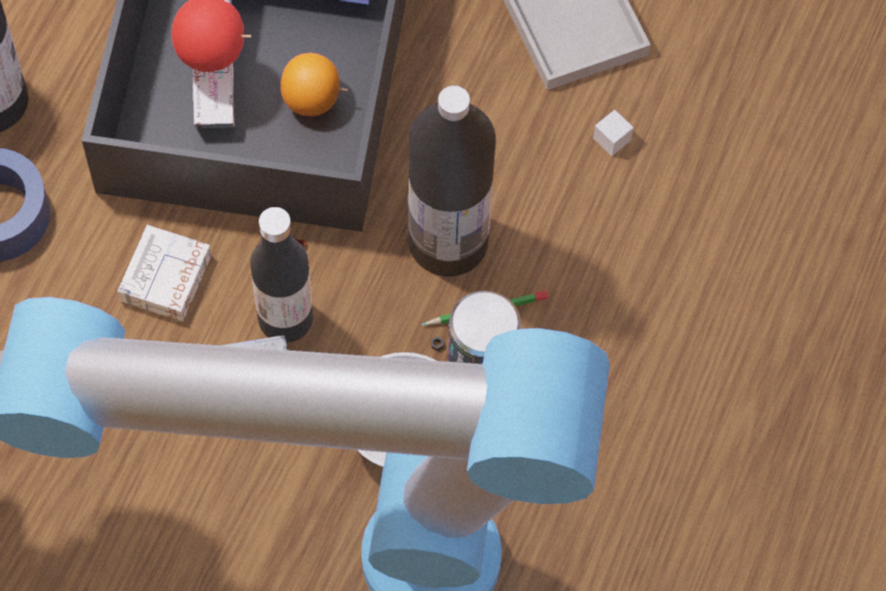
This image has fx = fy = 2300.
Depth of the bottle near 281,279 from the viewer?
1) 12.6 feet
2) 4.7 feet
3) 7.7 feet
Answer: 3
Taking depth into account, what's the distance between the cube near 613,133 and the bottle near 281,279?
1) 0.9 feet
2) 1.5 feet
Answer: 2
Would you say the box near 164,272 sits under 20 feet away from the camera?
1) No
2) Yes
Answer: 2
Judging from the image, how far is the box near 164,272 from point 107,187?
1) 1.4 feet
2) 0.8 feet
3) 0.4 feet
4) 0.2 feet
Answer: 3
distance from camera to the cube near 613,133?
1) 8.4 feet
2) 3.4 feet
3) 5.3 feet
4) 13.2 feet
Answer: 1
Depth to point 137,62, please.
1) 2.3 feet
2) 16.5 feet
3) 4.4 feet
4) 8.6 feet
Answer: 4
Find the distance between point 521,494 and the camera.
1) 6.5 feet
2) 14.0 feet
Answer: 1
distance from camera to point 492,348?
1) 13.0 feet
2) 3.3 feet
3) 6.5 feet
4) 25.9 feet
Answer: 3
